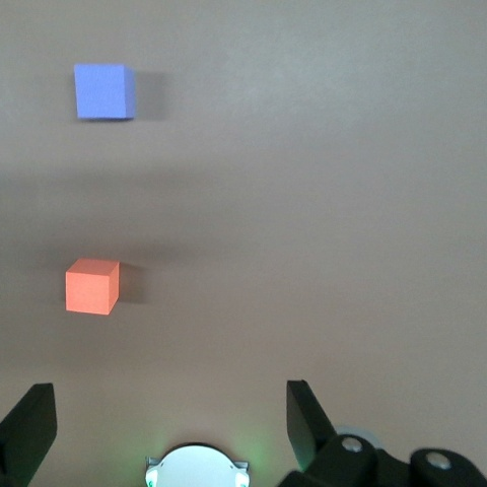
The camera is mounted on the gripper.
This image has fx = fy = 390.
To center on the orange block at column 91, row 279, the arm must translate left.
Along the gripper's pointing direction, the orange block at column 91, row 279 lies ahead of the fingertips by 386 mm.
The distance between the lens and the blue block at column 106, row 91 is 464 mm.
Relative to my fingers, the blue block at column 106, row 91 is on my left.
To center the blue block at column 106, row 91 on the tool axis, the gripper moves 94 mm to the left and 205 mm up.
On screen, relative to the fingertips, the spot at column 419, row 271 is higher.
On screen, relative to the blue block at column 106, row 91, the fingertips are lower.
